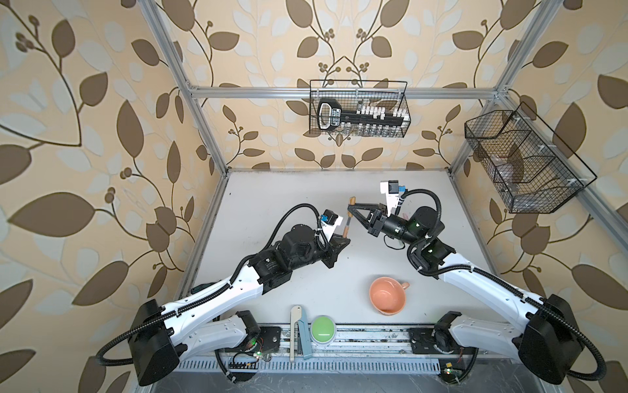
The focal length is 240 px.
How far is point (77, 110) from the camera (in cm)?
53.7
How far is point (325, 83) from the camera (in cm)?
91.6
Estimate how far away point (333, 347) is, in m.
0.742
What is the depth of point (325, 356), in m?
0.727
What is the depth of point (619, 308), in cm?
56.2
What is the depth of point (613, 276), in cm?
57.4
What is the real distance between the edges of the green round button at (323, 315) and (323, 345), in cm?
8.5
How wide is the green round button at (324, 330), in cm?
8.2
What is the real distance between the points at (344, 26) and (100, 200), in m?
0.854
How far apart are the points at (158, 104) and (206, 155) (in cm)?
35.4
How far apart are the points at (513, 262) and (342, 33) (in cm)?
100.1
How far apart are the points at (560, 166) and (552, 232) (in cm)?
20.7
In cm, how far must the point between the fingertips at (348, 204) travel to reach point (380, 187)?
10.1
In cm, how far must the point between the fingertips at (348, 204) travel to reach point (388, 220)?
11.5
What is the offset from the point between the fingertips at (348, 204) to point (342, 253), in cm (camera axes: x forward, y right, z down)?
2.6, -1.4, 14.2
